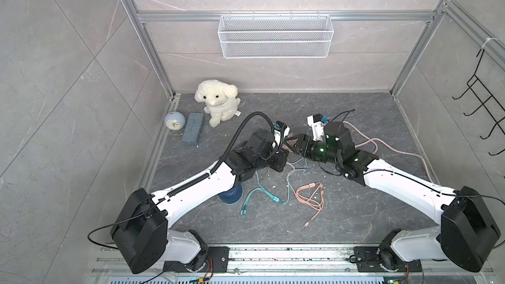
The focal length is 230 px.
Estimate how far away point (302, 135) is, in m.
0.72
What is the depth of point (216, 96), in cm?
97.6
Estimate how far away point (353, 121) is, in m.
1.12
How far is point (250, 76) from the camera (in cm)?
119.6
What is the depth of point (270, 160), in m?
0.69
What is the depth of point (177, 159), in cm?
99.1
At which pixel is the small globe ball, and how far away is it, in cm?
(174, 120), 102.2 cm
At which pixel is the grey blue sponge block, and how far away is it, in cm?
(194, 123), 106.7 cm
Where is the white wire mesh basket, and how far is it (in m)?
(254, 40), 0.956 m
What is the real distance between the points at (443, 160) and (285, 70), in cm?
77.1
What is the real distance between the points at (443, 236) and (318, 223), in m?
0.44
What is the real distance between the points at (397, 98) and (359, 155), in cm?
81.1
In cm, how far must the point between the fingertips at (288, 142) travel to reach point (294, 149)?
7.9
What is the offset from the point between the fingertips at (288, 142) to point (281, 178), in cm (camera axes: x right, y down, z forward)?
-1.7, 15.6, 12.9
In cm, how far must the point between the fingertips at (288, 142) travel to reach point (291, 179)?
20.6
